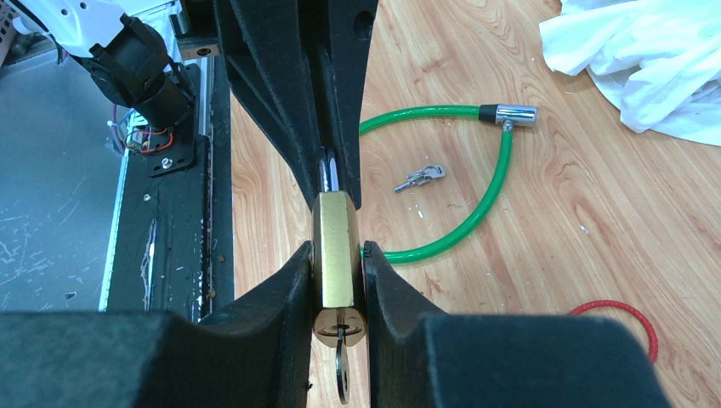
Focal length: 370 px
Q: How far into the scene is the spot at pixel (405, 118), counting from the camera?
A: 0.438 meters
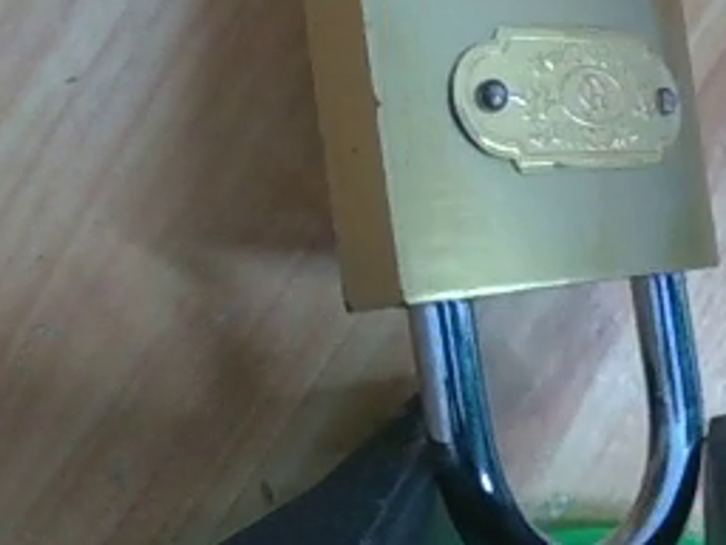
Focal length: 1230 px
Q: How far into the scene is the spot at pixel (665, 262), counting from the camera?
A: 0.125 meters
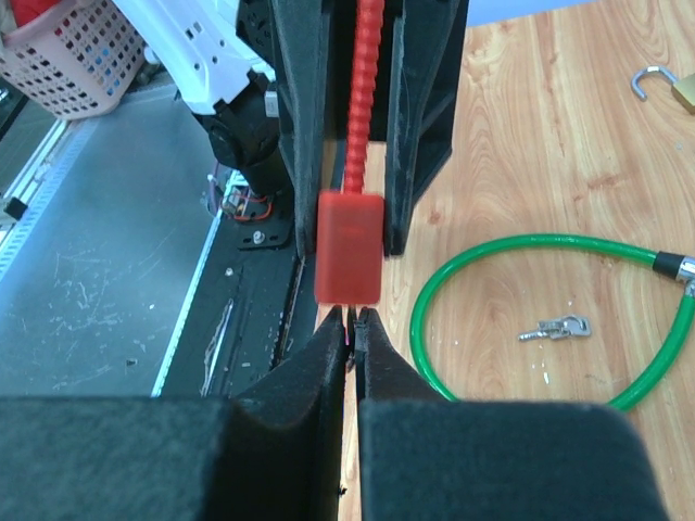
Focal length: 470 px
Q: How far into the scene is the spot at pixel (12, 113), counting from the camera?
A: 1.048 meters
